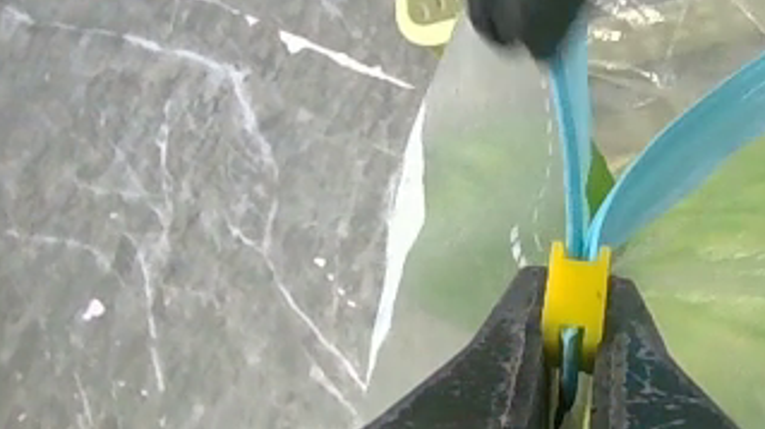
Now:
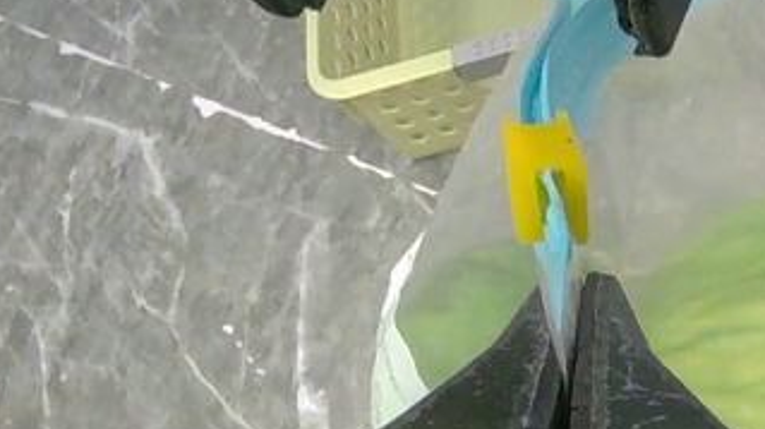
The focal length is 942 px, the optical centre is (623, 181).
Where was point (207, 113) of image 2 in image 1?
[294, 49]
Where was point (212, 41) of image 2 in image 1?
out of view
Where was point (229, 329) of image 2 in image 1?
[320, 262]
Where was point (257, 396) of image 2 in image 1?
[349, 327]
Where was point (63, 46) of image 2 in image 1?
out of view
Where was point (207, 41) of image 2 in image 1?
out of view
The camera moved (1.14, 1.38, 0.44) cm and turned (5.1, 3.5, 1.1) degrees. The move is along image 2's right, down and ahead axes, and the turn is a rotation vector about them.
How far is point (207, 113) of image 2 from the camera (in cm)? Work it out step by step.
Match in image 1: (294, 49)
Lens distortion: small
With the camera's turn undone = (294, 49) rotated by (-5.1, -3.5, -1.1) degrees = (229, 139)
Shift in y = 139 − 113 = 26 px
Pixels from centre = 139 − 181 = -42 px
Depth = (focal length × move down − pixels from centre × move ahead) / shift = (942 × 1.38 − (-42) × 0.44) / 26 = (1299.96 − (-18.48)) / 26 = 1318.44 / 26 = 50.7 cm
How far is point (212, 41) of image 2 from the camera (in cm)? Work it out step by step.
Match in image 1: out of view, so can't triangulate
Depth ≈ 53.6 cm
